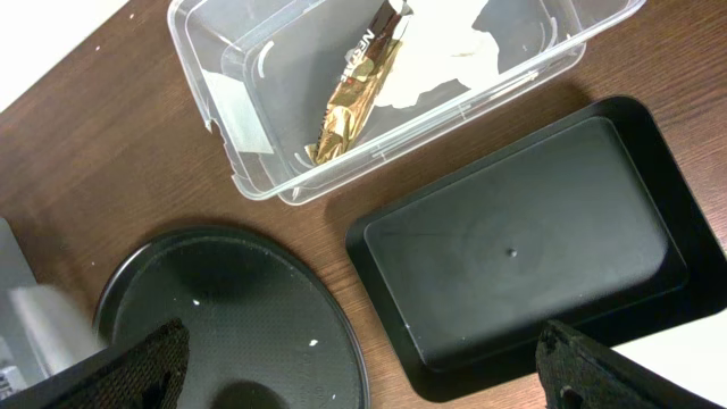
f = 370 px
Distance the end effector must still advance to draw even with the gold wrapper @ <372, 57>? That'd be 25.2 centimetres.
From the wrist camera, does the shallow black rectangular tray @ <559, 233> show up left or right of the gripper? That's right.
Sideways, where's the gold wrapper @ <372, 57> compared to the fingertips? About 0.8 centimetres right.
how far do I still have to push forward to be even with the shallow black rectangular tray @ <559, 233> That'd be 22.2 centimetres.
